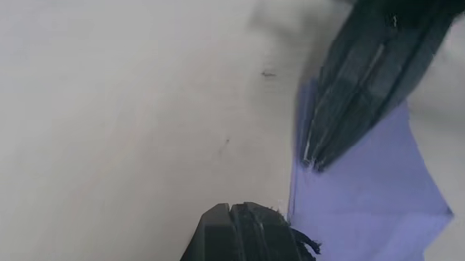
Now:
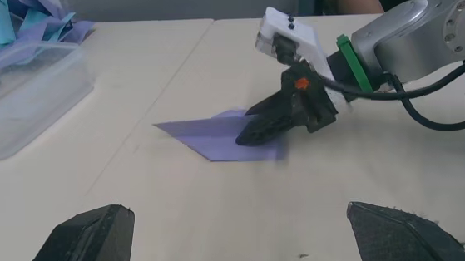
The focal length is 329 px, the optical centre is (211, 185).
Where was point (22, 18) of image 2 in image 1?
out of view
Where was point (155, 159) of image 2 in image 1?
out of view
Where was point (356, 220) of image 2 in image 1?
on the gripper
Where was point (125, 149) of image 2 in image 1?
out of view
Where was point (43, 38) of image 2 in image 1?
out of view
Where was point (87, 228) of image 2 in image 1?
on the gripper
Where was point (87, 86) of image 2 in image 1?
out of view
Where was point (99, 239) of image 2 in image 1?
on the gripper
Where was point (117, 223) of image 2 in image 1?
on the gripper
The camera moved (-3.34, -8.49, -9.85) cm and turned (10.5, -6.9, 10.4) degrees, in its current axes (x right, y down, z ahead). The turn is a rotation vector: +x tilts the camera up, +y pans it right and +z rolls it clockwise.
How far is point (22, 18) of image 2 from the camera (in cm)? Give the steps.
In image 1: out of view, so can't triangulate
Estimated depth ≈ 64.8 cm
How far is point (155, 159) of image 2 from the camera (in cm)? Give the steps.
In image 1: out of view, so can't triangulate
Estimated depth ≈ 36.5 cm
